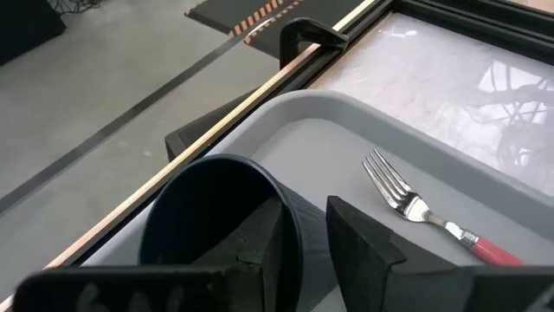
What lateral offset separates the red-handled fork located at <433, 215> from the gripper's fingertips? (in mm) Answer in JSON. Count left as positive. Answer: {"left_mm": -110}
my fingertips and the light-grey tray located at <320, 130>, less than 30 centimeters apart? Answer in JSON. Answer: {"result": true}
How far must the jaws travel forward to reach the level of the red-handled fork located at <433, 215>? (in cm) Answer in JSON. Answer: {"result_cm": 9.5}
